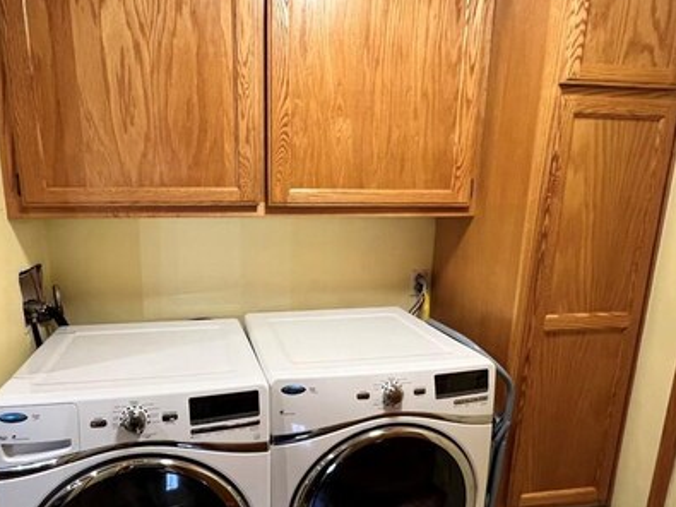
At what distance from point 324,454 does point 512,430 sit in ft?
2.19

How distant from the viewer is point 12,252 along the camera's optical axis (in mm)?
1320

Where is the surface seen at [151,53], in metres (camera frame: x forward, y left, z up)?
(1.34, 0.51, 0.53)

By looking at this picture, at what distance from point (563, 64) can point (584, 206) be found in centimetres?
38

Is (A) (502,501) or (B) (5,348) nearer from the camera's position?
(B) (5,348)

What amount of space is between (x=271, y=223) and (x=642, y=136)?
3.77ft

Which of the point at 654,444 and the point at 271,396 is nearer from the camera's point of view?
the point at 271,396

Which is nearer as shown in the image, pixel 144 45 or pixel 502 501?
pixel 144 45

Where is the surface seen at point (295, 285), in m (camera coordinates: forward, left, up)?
(1.87, 0.17, -0.13)

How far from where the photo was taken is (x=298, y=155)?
1.49 metres

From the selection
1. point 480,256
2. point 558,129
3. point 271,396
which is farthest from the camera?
point 480,256

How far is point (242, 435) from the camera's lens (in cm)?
113

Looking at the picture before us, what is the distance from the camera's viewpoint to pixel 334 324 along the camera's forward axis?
5.47 feet

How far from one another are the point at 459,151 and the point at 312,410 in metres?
0.94

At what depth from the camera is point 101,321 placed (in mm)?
1681

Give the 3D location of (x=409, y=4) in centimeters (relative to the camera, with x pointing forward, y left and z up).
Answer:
(151, -19, 70)

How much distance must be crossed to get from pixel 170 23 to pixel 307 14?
0.37 m

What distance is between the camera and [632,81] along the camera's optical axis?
1.44 m

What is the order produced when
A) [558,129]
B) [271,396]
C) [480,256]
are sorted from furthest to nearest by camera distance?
1. [480,256]
2. [558,129]
3. [271,396]

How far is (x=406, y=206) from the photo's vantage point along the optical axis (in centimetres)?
162

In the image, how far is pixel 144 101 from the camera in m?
1.36

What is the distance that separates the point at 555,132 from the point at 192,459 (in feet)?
4.12

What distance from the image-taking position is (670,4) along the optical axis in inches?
57.1
